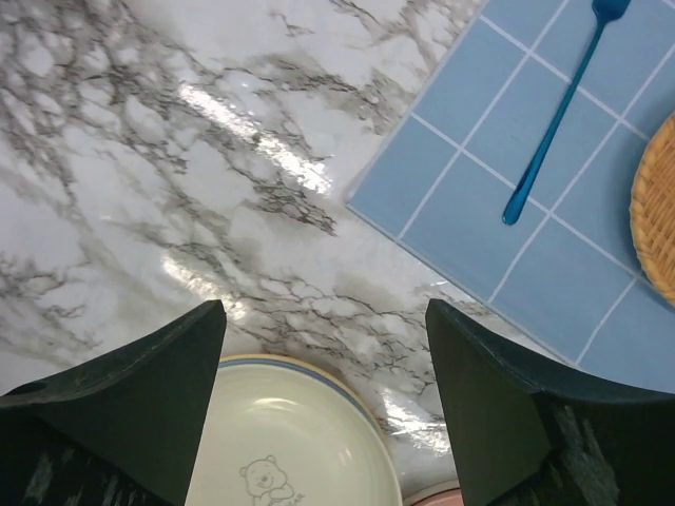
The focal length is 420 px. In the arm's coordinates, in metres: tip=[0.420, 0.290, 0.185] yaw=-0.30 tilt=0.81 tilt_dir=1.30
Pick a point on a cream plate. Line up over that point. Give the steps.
Cream plate: at (287, 443)
Going straight down, the gripper lands at: (339, 268)
Error right in the image ≈ -0.040 m
Error up in the image ≈ -0.129 m
Image right, in the arm's axes = (cos(yaw), sin(yaw)) = (cos(-0.30), sin(-0.30)) = (0.955, -0.296)
Image up, in the arm's axes = (-sin(yaw), cos(yaw)) = (0.296, 0.955)
Move = error right × image right + error up × image up = -0.040 × (0.955, -0.296) + (-0.129) × (0.296, 0.955) = (-0.076, -0.111) m
New position = tip + move = (0.420, 0.290) + (-0.076, -0.111) = (0.344, 0.179) m
Distance to move = √((-0.076)² + (-0.111)²) = 0.135 m
Lined up before the move (within 0.02 m)? 0.135 ≥ 0.02, so no
